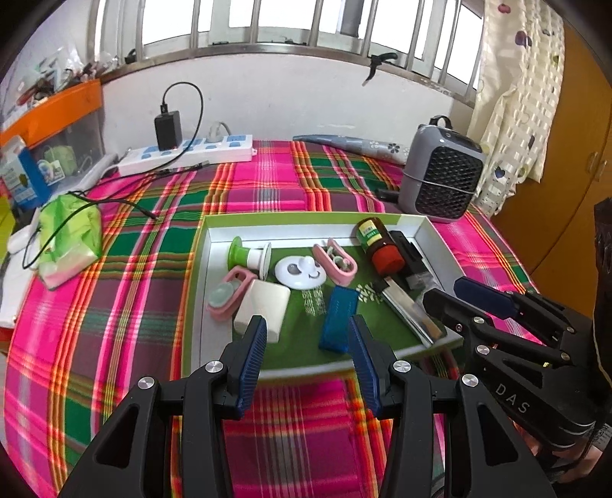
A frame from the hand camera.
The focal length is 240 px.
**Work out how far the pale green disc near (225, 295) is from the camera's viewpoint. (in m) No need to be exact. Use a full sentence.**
The pale green disc near (225, 295) lies at roughly 0.16 metres from the camera.

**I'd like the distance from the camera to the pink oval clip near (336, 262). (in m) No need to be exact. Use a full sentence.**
Seen from the camera, the pink oval clip near (336, 262) lies at a depth of 0.21 metres.

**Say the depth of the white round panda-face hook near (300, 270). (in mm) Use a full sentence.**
Looking through the camera, the white round panda-face hook near (300, 270) is about 186 millimetres away.

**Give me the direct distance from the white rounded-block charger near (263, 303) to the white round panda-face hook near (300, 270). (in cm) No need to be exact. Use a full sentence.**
The 3D distance between the white rounded-block charger near (263, 303) and the white round panda-face hook near (300, 270) comes to 4 centimetres.

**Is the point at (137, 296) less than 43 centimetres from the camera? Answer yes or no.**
yes

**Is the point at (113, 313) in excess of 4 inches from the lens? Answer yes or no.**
yes

